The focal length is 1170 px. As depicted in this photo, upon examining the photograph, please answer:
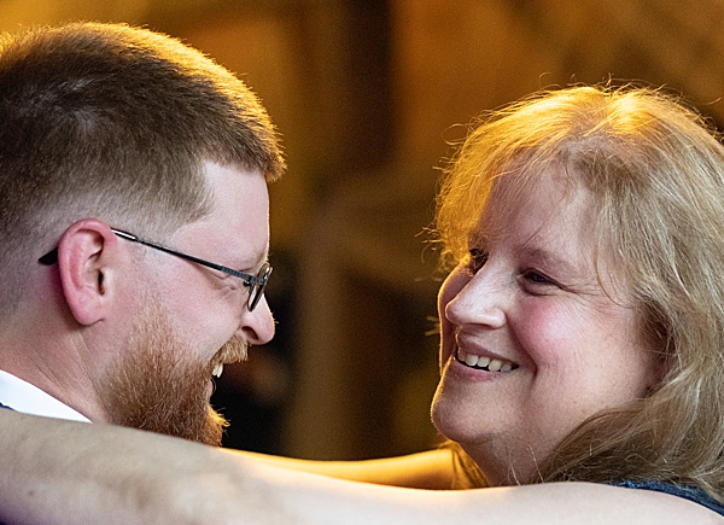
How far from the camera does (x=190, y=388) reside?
1585 millimetres

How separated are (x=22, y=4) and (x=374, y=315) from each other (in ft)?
6.38

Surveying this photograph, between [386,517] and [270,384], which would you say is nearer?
[386,517]

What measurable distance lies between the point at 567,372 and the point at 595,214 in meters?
0.23

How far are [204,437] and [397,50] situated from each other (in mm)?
3273

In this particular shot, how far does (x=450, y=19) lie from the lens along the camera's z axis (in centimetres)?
461

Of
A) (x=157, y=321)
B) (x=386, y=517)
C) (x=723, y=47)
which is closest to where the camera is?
(x=386, y=517)

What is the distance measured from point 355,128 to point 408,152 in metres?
0.25

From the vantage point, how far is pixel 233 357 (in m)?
1.69

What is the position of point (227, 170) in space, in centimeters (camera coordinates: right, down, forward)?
(-18, -12, 158)

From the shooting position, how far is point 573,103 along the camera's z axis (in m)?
1.78

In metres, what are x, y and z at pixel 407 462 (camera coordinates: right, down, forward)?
(0.09, 0.38, 2.19)

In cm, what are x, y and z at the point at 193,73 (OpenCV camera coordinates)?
(-22, -25, 158)

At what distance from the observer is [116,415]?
154 cm

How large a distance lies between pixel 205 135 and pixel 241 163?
7cm

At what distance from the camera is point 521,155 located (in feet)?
5.70

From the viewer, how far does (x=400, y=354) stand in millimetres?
4771

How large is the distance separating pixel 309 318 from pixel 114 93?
3314mm

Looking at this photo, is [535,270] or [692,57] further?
[692,57]

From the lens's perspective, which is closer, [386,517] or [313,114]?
[386,517]

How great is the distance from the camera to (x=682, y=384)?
1.58 m

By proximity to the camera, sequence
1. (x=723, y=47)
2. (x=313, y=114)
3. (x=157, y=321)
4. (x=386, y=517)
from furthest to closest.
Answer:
(x=313, y=114) > (x=723, y=47) > (x=157, y=321) > (x=386, y=517)

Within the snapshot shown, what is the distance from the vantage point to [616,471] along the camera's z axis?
155 centimetres
